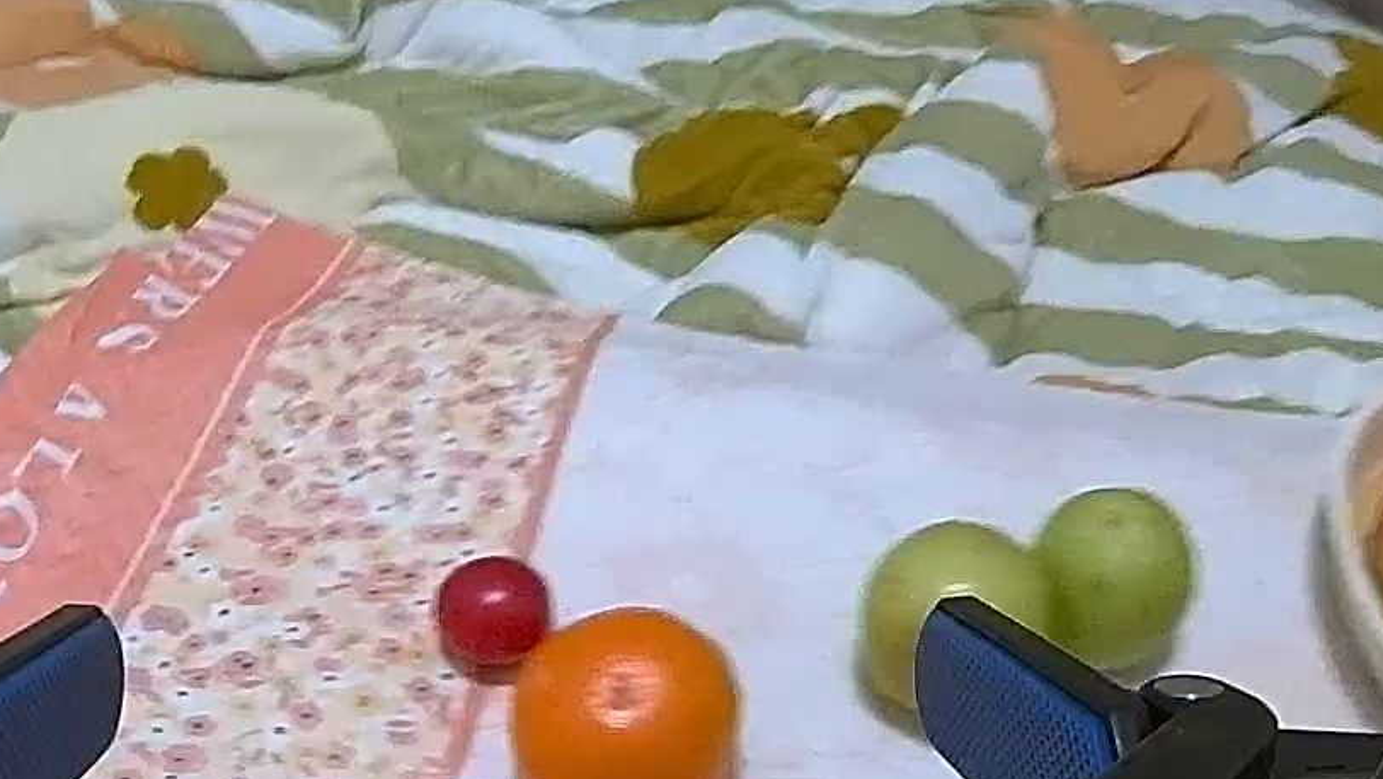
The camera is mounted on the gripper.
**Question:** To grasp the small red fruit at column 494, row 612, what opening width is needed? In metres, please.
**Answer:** around 0.031 metres

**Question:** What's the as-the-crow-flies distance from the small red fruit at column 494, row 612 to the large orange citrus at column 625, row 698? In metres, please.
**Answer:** around 0.055 metres

